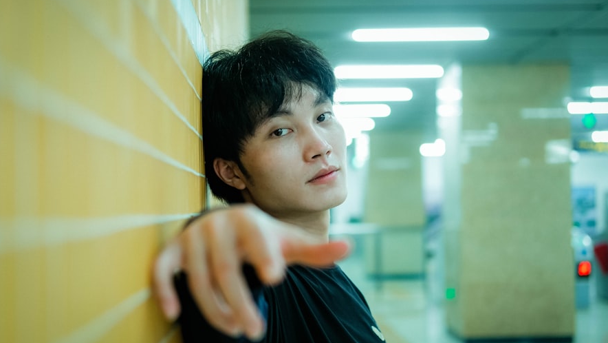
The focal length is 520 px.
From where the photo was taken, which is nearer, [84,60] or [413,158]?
[84,60]

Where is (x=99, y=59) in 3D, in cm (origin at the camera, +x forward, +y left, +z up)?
(50, 19, 11)

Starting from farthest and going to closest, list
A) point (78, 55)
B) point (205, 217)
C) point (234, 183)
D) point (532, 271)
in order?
point (532, 271)
point (234, 183)
point (205, 217)
point (78, 55)

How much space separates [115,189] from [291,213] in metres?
0.86

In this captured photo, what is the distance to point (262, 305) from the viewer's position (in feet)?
2.56

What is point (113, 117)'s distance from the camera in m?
0.54

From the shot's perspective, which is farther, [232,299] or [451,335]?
[451,335]

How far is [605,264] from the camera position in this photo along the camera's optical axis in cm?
919

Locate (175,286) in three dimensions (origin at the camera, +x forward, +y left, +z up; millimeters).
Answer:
(746, 184, -165)

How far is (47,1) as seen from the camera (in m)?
0.38

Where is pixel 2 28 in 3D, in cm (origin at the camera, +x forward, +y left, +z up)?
(32, 18, 9)

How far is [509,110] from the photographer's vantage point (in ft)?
20.4

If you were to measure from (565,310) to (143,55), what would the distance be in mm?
6597

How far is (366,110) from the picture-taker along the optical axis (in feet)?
30.1

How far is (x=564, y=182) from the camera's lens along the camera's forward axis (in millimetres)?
6115

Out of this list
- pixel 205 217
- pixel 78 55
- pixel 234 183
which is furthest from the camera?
pixel 234 183

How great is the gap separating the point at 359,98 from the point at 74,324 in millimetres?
7756

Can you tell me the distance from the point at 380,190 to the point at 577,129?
4.77m

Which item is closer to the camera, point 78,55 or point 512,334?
point 78,55

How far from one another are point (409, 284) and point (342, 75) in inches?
257

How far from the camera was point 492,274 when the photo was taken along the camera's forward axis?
616cm

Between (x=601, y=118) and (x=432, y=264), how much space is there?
581 centimetres

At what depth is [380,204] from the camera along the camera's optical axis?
42.2ft
